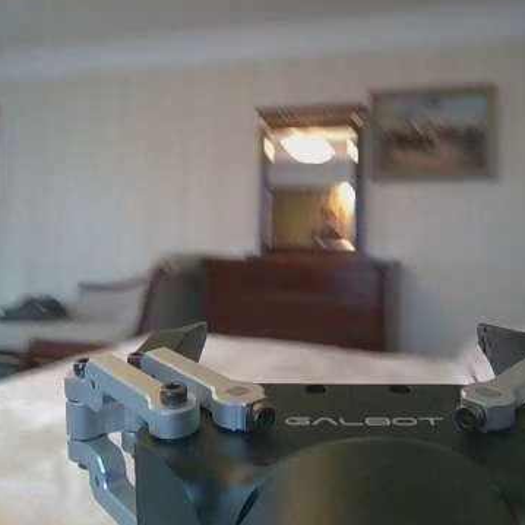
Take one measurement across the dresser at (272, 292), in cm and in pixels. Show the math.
Real size ≈ 110.9 cm
Endpoints: (204, 285), (393, 305)
Size in the image = √((393 - 204)² + (305 - 285)²) = 190 px
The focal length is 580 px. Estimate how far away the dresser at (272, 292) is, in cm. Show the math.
Depth = focal length × real size / size in the image = 580 × 110.9 / 190 = 338.5 cm
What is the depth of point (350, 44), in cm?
369.4
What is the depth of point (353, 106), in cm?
362.0
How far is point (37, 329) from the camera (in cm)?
344.1
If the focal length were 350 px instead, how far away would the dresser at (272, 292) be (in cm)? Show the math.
Depth = focal length × real size / size in the image = 350 × 110.9 / 190 = 204.3 cm
